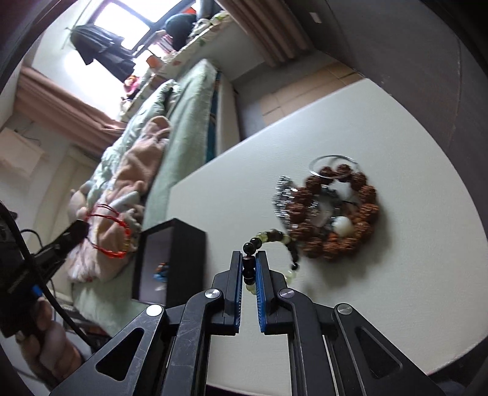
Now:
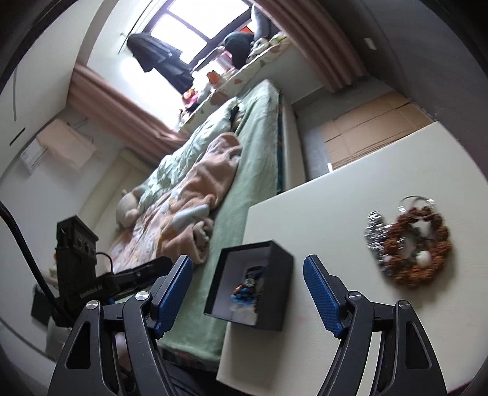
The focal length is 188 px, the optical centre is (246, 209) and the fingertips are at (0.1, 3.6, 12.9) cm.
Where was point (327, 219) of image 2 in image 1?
[237, 190]
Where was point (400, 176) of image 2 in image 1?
[315, 136]
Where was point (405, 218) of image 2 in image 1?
[314, 180]
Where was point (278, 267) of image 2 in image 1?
[184, 245]
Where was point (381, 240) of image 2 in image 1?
[286, 207]
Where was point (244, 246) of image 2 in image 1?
[156, 228]
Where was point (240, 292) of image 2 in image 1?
[162, 273]
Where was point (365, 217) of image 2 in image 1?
[274, 183]
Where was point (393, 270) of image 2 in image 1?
[302, 241]
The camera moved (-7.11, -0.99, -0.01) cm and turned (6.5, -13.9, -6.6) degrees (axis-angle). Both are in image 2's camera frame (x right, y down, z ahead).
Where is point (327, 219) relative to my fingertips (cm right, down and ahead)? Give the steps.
Match in image 1: (237, 190)
Lens distortion: too large to triangulate
Estimated depth ≈ 26.8 cm
Right of the camera ≈ 12.3 cm
Down from the camera ≈ 1.6 cm
From the fingertips = (right, down, depth) - fingertips = (12.3, 1.6, 26.8) - (0.1, 3.6, 12.9) = (12.2, -2.0, 13.9) cm
If I closed now, would that point be between the fingertips? no
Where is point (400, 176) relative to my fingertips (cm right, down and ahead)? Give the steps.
Match in image 1: (315, 136)
Lens distortion: too large to triangulate
Estimated depth ≈ 20.1 cm
Right of the camera ≈ 22.2 cm
Down from the camera ≈ -4.7 cm
From the fingertips = (right, down, depth) - fingertips = (22.2, -4.7, 20.1) - (0.1, 3.6, 12.9) = (22.1, -8.3, 7.2) cm
If I closed now, would that point be between the fingertips? no
